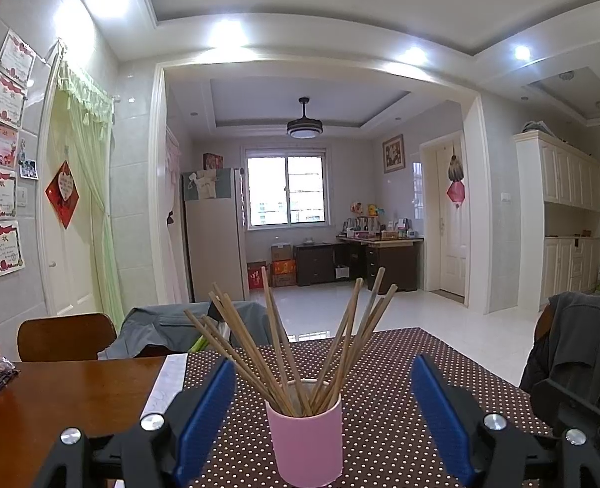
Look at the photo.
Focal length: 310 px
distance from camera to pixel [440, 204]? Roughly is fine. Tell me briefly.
3.8 m from the camera.

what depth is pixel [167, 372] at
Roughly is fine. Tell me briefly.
Pixel [167, 372] sits about 0.6 m away.

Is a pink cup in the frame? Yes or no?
yes

